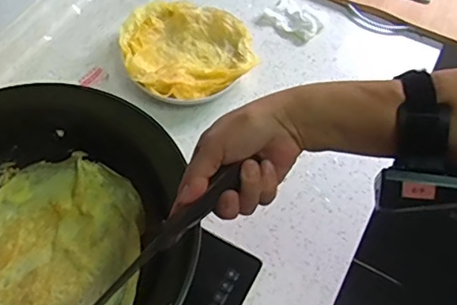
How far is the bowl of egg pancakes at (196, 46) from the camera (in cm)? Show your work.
Edges: (120, 52), (254, 52)
Physical size ≈ 21.4 cm
Apparent size = 254 - 120 = 134 px
Focal length ≈ 530 px
Distance = focal length × physical size / apparent size = 530 × 21.4 / 134 = 84.6 cm
